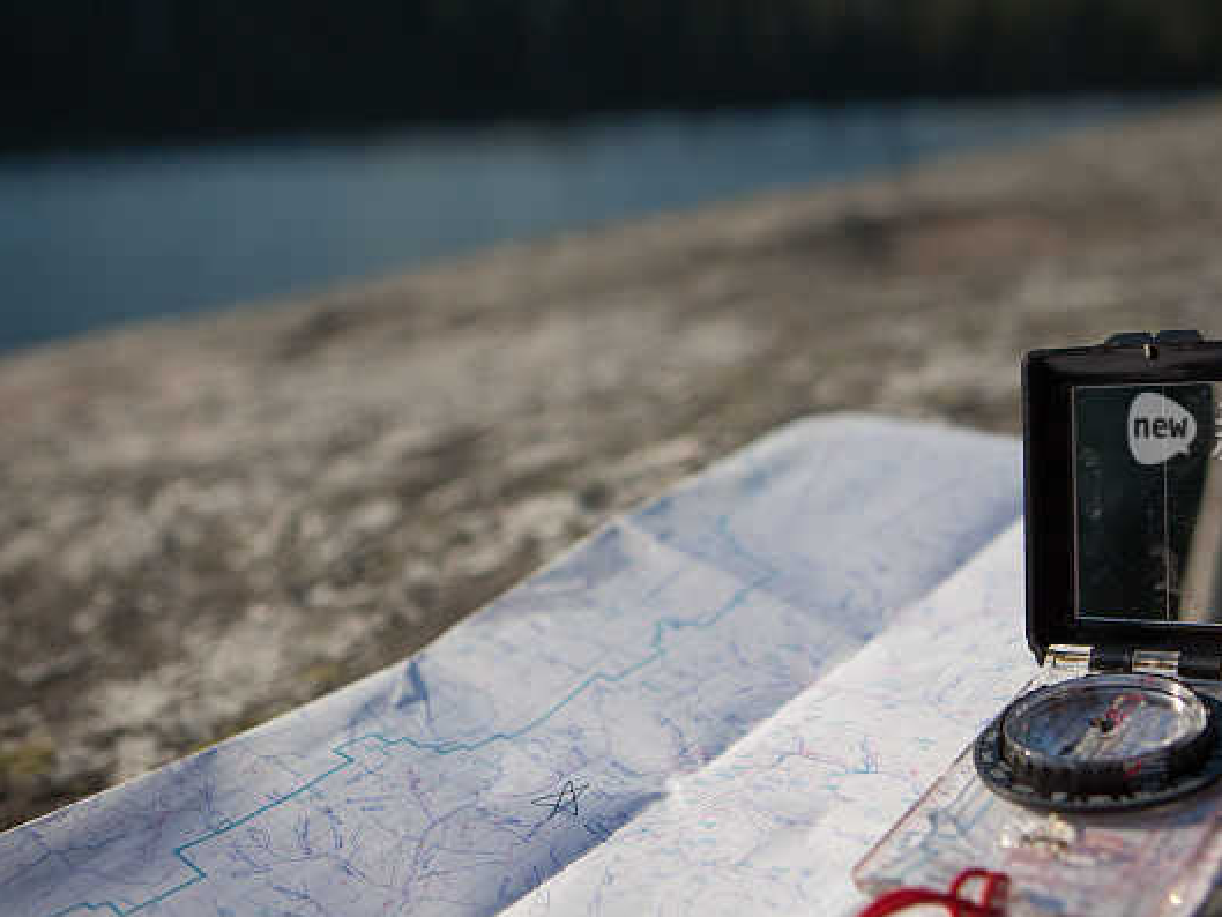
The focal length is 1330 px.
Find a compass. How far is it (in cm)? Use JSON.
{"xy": [1107, 744], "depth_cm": 28.3}
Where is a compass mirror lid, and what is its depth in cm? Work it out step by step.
Pixel: (1163, 502)
Endpoints: (1144, 336), (1181, 673)
Apparent size = √((1181 − 1144)² + (673 − 336)²) = 339 px
True size ≈ 8.1 cm
Distance = focal length × true size ÷ apparent size = 1330 × 8.1 ÷ 339 = 31.8 cm
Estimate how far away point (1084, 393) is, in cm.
32.6
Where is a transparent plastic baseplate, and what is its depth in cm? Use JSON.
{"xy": [1079, 844], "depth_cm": 26.5}
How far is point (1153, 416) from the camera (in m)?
0.320
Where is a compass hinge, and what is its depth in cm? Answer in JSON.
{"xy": [1158, 666], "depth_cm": 31.2}
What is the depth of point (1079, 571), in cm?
32.7
